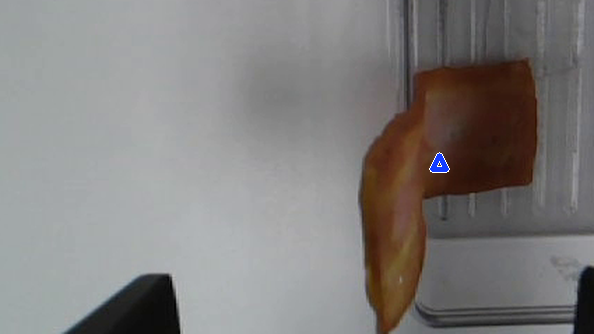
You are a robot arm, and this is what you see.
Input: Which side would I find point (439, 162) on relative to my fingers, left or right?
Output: Right.
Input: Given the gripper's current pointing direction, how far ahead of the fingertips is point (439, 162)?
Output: About 10.8 cm.
